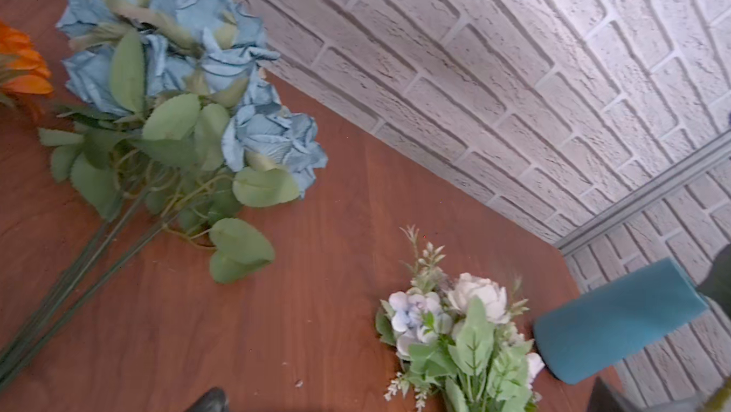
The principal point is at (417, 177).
> Give the position of the white bloom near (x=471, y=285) in the camera frame (x forward, y left, z up), in millimetres.
[332, -56, -77]
